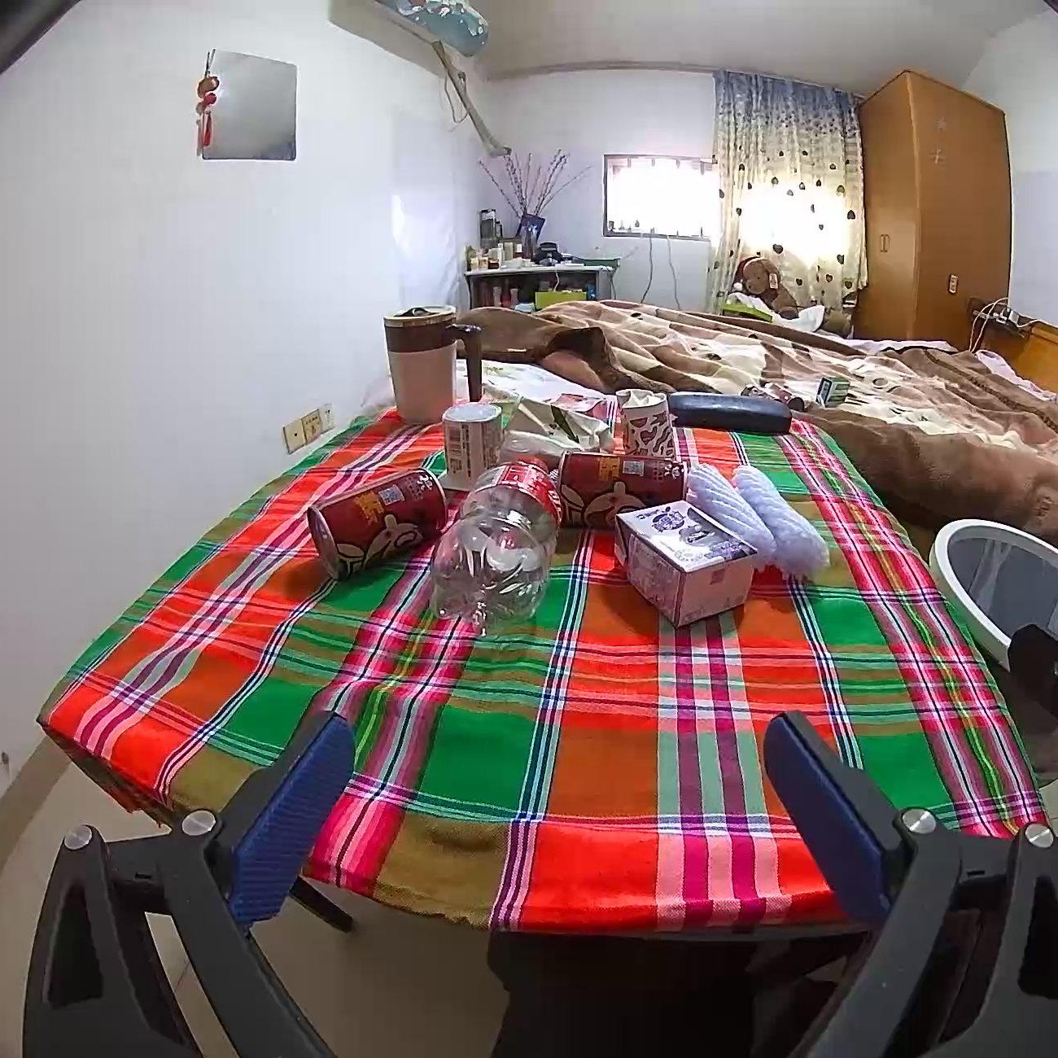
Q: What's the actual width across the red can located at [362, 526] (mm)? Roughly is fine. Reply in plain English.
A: The red can located at [362, 526]: about 46 millimetres.
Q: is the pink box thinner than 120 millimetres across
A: yes
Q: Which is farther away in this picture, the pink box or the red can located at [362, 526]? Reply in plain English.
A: The more distant is the red can.
